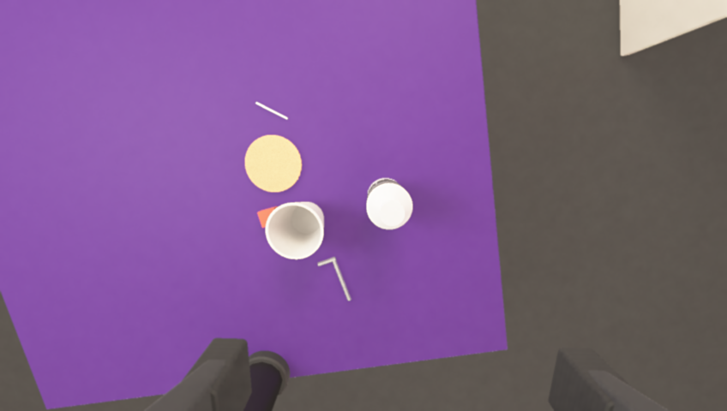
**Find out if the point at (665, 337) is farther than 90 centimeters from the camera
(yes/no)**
yes

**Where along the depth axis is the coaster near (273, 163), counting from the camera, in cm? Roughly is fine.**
about 49 centimeters

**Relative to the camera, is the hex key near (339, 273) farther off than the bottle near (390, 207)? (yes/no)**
yes

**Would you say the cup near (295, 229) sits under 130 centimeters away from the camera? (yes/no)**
yes

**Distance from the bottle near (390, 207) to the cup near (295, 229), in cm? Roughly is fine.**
about 22 centimeters

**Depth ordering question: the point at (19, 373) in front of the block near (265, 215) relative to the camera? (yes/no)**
no

